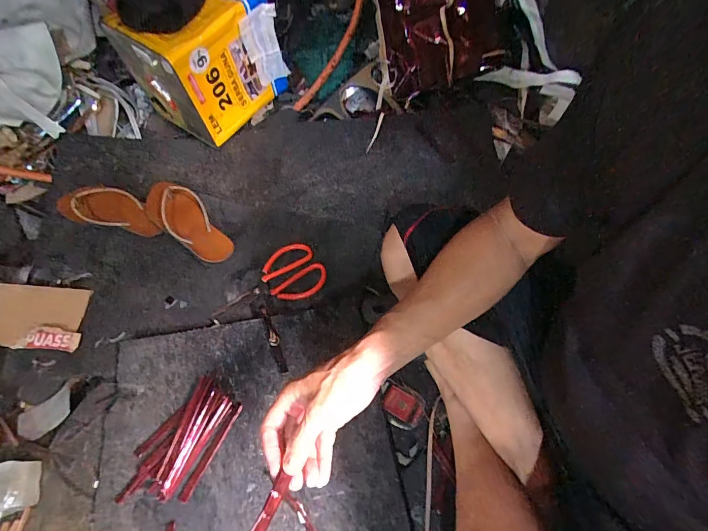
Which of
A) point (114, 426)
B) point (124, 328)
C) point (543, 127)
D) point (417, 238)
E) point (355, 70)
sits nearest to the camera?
point (417, 238)

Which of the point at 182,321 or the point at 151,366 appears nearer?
the point at 151,366

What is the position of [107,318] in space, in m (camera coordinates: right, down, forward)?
(-0.448, 0.096, 0.669)

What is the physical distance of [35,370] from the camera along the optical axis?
0.639 metres

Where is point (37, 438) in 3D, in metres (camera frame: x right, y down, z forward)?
(-0.514, 0.282, 0.598)

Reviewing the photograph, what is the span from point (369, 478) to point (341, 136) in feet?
2.322

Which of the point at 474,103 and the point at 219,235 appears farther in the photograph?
the point at 474,103

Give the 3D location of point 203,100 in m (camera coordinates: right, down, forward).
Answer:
(-0.304, -0.332, 0.743)

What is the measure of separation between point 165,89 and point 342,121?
0.382 metres

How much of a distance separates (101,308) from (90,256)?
135mm

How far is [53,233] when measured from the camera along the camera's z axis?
75.5cm

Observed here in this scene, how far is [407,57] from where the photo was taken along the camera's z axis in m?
0.923

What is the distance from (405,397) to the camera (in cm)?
57.9

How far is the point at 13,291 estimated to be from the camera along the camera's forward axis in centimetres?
66.6

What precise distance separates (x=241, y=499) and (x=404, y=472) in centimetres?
23.0

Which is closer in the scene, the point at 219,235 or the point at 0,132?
the point at 219,235

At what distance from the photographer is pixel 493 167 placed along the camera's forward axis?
2.664 feet

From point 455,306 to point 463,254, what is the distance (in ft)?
0.194

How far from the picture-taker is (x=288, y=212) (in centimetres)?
78.1

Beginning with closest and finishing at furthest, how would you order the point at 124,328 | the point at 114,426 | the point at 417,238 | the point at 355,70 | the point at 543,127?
the point at 417,238 < the point at 114,426 < the point at 124,328 < the point at 543,127 < the point at 355,70

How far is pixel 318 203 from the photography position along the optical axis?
0.794 metres

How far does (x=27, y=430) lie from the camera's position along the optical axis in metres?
0.611

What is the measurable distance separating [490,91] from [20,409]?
3.717 feet
